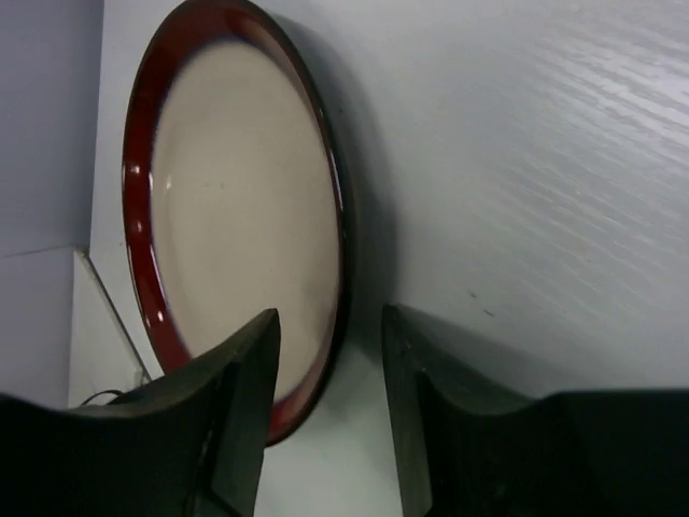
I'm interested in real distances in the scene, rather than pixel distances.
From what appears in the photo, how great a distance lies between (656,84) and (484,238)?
0.051 m

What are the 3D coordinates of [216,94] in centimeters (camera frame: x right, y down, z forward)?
(-6.0, -7.8, 19.6)

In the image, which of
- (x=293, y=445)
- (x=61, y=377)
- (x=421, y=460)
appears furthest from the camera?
(x=61, y=377)

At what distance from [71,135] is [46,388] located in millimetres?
340

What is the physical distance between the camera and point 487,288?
12.1cm

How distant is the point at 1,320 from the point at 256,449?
0.485 m

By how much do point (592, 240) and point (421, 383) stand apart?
55mm

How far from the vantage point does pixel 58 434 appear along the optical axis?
3.8 cm

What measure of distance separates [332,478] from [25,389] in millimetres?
513

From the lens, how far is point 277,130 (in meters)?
0.169

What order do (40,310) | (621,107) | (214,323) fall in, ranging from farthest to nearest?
(40,310) → (214,323) → (621,107)

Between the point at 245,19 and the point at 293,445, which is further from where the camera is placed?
the point at 293,445

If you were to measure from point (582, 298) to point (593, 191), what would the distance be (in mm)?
26

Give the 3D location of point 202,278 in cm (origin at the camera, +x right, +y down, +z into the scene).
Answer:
(-7.8, 0.9, 23.2)

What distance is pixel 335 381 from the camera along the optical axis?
17.3cm

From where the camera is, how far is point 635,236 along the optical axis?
0.311ft

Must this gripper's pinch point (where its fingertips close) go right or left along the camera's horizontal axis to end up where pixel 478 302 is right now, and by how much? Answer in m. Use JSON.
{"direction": "right", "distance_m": 0.044}

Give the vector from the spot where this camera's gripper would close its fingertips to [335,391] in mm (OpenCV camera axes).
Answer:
(1, 34, 24)

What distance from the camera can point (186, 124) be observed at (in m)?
0.222

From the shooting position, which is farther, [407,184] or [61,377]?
[61,377]

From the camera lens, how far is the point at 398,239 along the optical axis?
14.1 centimetres

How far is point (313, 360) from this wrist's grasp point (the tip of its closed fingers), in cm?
2.9

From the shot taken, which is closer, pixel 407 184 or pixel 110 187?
pixel 407 184

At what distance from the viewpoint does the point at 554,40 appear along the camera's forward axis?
10.1cm

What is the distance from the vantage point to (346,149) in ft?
0.499

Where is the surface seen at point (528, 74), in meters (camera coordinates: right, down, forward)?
(0.046, -0.047, 0.106)

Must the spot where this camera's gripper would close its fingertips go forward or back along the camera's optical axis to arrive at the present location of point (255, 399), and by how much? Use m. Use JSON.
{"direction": "back", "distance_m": 0.045}
